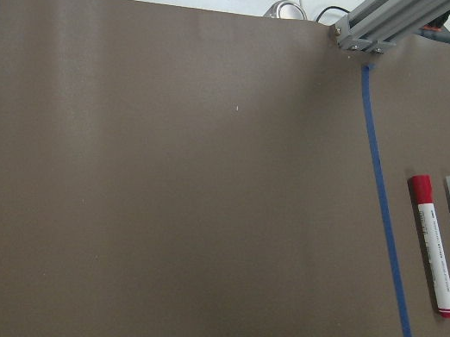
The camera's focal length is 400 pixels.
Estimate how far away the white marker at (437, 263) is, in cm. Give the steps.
Physical size ≈ 14.4 cm
Opposite edges: (419, 175), (448, 317)
Size in pixels = √((448 - 419)² + (317 - 175)²) = 145 px
Depth = focal length × physical size / size in pixels = 400 × 14.4 / 145 = 39.7 cm
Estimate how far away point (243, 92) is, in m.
0.415
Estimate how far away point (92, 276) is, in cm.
32.7
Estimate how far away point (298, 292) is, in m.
0.373
